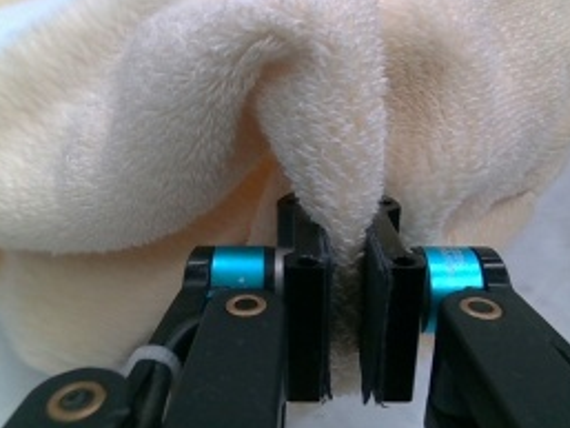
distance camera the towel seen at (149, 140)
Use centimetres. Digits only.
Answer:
9.7
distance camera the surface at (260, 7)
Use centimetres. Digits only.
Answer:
8.4
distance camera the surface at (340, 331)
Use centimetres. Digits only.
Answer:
10.1
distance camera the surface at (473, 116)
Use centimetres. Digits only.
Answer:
11.1
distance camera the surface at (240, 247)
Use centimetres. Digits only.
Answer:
8.7
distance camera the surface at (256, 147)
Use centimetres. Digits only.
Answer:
10.8
